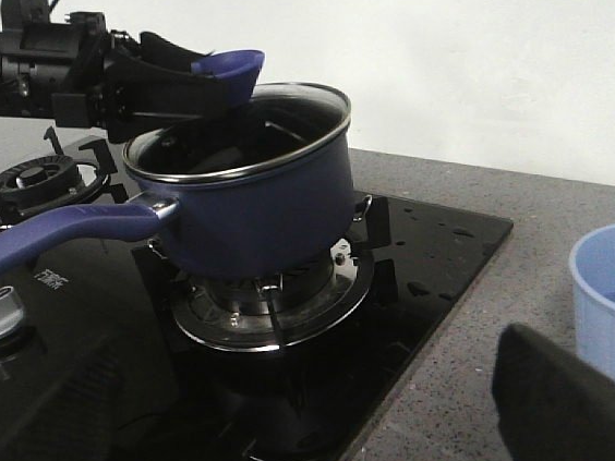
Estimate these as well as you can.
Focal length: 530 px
Is the strip of image to the left of the long handle narrower than the strip to its right?
Answer:
yes
Does a rightward nudge carry the long handle toward the centre or away from the centre of the image?
Answer:
toward the centre
